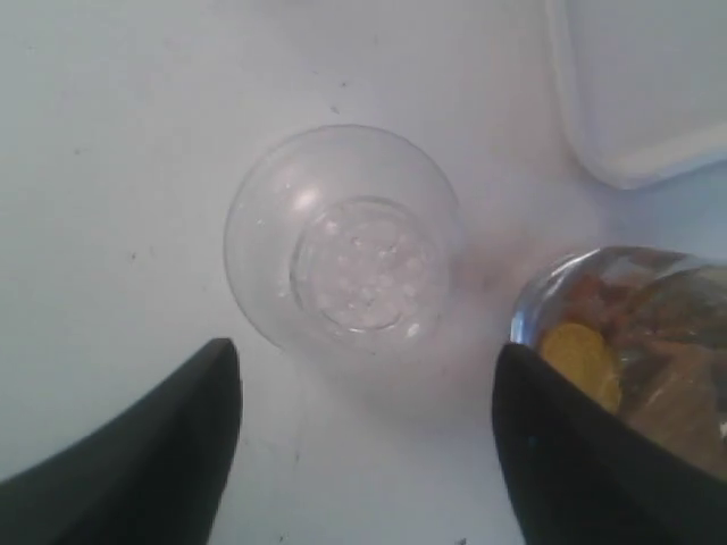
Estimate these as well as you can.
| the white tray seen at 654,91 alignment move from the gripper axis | 0.12 m to the right, 0.05 m up |
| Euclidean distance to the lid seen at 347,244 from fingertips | 0.11 m |
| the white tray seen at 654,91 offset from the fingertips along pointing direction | 0.13 m |
